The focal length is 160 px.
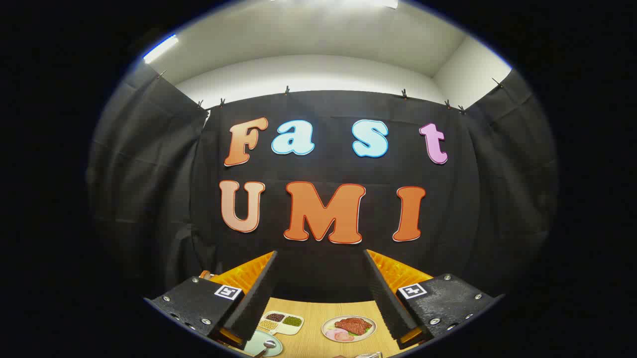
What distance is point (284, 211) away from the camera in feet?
2.552

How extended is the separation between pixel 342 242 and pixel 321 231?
0.115m

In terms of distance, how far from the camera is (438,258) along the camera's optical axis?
0.652 meters

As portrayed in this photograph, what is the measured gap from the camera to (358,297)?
0.658 m

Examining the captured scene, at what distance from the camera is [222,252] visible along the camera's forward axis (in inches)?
32.15

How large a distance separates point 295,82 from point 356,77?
1.891 feet

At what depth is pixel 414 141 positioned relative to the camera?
2.522 ft

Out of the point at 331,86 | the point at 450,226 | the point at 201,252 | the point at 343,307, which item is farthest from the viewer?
the point at 331,86

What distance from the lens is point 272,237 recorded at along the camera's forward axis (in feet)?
2.532

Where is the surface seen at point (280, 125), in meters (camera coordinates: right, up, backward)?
(-0.240, 0.400, -0.860)

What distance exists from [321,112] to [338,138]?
0.744 ft

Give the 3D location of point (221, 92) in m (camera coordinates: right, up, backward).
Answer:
(-1.069, 1.133, -1.196)

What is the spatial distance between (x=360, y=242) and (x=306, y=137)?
2.172 feet

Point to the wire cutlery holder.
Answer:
(369, 355)

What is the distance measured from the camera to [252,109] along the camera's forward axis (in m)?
0.919

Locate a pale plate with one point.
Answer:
(276, 349)

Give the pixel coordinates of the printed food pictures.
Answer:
(348,328)

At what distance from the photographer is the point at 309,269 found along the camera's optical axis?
2.367ft

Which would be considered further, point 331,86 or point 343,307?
point 331,86

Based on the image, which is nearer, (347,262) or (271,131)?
(347,262)
